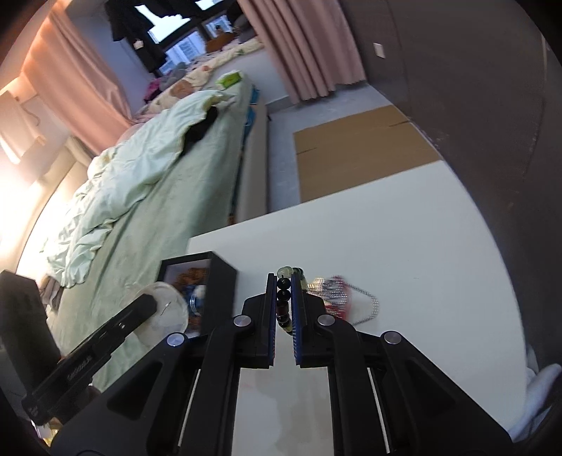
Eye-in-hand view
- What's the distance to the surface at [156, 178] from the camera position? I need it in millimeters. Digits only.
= 625
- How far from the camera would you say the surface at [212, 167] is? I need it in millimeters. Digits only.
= 554
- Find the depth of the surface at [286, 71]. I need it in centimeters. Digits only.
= 122.7
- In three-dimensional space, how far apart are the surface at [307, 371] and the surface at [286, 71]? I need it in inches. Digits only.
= 63.1
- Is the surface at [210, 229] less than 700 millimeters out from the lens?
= yes
